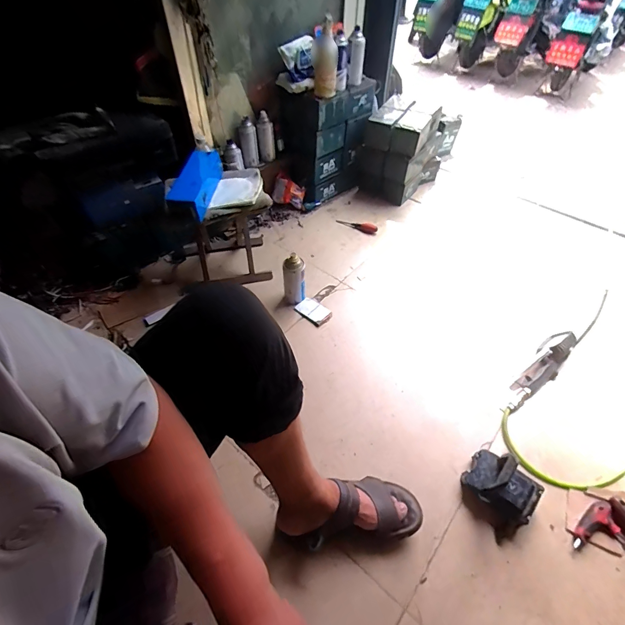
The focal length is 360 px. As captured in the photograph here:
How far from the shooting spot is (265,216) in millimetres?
1432

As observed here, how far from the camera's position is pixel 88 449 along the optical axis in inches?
11.69

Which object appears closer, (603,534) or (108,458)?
(108,458)

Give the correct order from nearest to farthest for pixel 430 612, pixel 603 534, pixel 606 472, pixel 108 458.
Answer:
pixel 108 458 < pixel 430 612 < pixel 603 534 < pixel 606 472

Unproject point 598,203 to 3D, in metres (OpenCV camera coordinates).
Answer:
(1.305, -0.500, 1.657)

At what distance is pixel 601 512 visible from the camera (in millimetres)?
749

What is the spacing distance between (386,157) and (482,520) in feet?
4.16

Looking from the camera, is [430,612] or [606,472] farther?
[606,472]

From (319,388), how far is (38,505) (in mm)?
764

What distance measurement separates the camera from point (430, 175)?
164.9 cm

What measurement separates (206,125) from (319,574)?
126.0 centimetres

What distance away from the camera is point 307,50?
50.68 inches

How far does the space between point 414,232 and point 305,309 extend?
1.985 ft

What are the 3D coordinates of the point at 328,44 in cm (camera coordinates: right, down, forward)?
(5.5, -90.7, 122.4)

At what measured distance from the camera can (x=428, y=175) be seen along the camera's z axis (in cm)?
163.9

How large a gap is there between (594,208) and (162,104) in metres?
1.80

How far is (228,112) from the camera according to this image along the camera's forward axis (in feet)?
4.08

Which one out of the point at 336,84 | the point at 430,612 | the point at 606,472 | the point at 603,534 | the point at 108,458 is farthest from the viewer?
the point at 336,84

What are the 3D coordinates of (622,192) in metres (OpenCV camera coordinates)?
(1.503, -0.581, 1.760)

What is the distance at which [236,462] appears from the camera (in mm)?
828

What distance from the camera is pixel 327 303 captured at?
114.9 cm

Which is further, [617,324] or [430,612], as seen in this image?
[617,324]

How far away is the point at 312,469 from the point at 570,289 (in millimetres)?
1114
